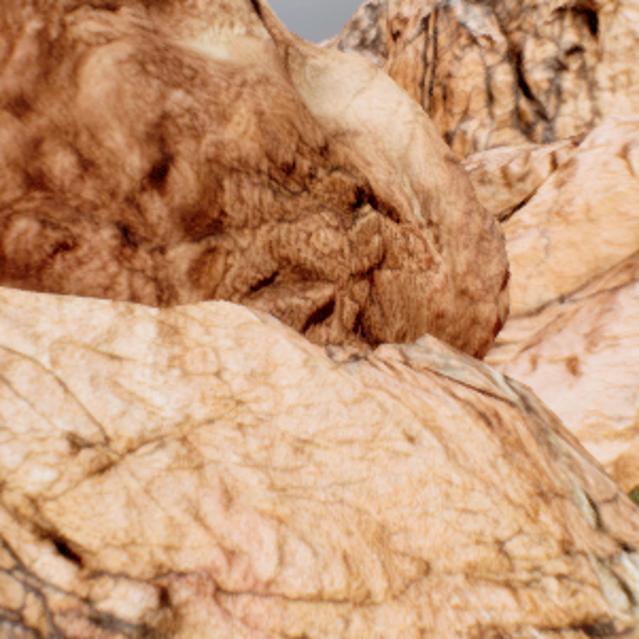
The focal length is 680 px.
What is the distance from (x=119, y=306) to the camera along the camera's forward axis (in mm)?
8661

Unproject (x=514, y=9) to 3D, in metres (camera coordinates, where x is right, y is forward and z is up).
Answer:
(9.54, 30.45, 15.09)

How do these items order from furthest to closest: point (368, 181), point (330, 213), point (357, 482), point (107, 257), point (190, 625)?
point (368, 181) → point (330, 213) → point (107, 257) → point (357, 482) → point (190, 625)

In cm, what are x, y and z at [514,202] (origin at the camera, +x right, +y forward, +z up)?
(596, 1993, 361)

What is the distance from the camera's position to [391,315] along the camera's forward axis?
1220cm

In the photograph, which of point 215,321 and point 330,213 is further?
point 330,213

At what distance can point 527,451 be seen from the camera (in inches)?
377

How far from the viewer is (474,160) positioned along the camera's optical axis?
23892 millimetres

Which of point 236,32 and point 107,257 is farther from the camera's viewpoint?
point 236,32

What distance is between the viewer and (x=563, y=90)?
28.4 m

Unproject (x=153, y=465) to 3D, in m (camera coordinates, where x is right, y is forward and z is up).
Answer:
(-1.60, 7.16, -1.36)

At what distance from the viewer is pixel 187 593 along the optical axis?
19.9 feet

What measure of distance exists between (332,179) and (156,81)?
3.39 metres

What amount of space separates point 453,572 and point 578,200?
42.0 ft

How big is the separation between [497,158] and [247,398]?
17.3 m

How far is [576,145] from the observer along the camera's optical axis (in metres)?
19.5

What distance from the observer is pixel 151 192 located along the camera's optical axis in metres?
8.86

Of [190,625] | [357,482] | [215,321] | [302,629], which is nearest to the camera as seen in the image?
[190,625]

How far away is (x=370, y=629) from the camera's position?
21.4 feet

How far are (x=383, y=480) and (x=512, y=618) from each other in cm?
185

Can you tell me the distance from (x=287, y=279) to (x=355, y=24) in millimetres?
43234

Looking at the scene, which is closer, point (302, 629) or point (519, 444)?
point (302, 629)

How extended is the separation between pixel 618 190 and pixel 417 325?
808cm
